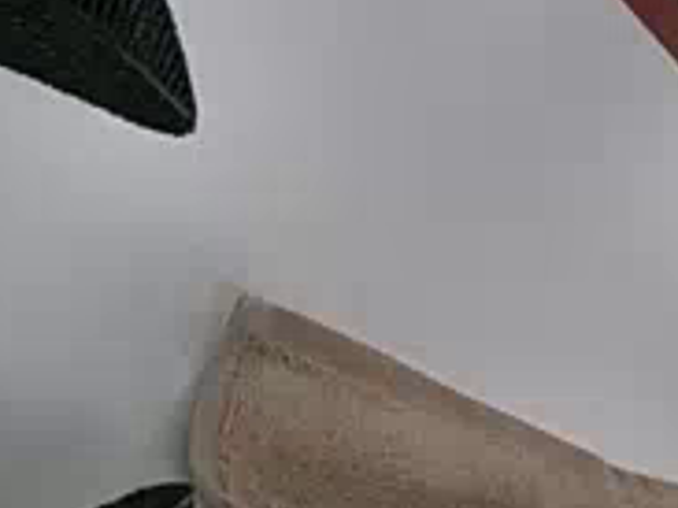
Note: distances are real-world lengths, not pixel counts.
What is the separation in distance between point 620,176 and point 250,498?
0.28 metres

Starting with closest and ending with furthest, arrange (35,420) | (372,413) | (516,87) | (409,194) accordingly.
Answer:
(35,420) → (372,413) → (409,194) → (516,87)

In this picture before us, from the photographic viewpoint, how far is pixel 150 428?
23.2cm

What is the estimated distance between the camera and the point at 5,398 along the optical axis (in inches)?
8.65

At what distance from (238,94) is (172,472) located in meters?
0.14

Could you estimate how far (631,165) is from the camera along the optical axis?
428mm

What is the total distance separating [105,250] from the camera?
0.831ft

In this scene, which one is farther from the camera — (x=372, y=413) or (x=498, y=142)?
(x=498, y=142)

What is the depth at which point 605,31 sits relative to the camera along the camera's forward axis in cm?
48.9

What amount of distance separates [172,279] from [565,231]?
190 mm

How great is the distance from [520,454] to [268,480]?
0.10 m

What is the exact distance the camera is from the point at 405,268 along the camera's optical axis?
1.006 feet

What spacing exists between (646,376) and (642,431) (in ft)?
0.10

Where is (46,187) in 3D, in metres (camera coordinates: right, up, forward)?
(-0.083, 0.019, 0.255)

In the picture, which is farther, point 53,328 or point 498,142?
point 498,142

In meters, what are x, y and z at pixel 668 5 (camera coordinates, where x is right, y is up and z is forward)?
(1.122, 0.856, 2.636)

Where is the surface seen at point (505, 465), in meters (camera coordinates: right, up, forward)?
(0.060, -0.076, 0.281)

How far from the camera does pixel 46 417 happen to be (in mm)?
222

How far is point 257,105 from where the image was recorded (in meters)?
0.31

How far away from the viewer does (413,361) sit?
0.942 feet

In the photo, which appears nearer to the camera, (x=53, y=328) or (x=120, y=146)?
(x=53, y=328)

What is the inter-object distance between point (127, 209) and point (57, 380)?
0.06 metres

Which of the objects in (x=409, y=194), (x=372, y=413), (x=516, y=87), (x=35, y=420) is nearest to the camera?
(x=35, y=420)
